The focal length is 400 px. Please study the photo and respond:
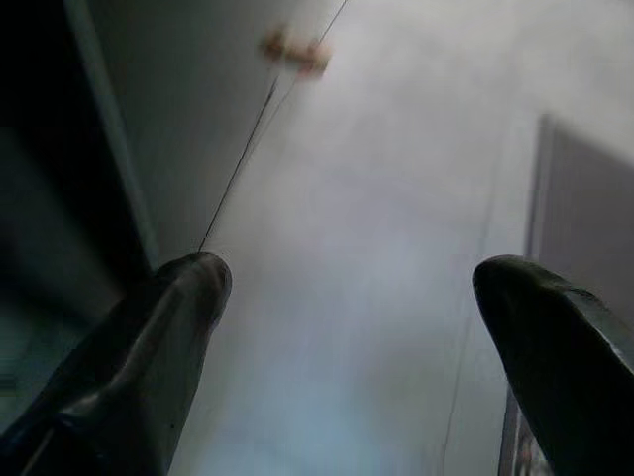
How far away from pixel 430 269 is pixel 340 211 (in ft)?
0.762

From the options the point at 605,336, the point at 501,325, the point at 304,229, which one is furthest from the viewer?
the point at 304,229

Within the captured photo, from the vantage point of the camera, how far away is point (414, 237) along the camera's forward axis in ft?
2.877

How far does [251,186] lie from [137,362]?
77.2cm

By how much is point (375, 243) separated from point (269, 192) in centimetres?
24.6

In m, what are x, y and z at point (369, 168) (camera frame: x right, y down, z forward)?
(0.117, -0.146, 0.898)

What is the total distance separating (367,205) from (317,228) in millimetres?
125

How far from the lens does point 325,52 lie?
969 mm

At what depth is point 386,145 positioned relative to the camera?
0.931 meters

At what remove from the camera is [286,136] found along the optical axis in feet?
2.836

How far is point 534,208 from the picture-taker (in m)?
1.009

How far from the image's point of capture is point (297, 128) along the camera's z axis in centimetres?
87.7

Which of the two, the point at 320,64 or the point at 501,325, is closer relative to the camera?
the point at 501,325

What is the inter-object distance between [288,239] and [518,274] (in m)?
0.728

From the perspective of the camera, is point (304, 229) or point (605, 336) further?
point (304, 229)

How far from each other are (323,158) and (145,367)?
834 millimetres

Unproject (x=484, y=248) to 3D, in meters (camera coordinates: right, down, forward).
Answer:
(0.385, 0.034, 0.922)

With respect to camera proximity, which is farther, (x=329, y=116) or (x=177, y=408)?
(x=329, y=116)

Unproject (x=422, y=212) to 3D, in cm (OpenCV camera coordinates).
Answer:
(23.6, -4.7, 90.1)

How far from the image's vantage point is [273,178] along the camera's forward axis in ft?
2.727

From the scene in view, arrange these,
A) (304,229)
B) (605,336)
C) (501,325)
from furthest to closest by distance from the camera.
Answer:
(304,229), (501,325), (605,336)

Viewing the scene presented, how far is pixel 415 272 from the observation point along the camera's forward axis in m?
0.855

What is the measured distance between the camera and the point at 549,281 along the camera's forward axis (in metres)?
0.079
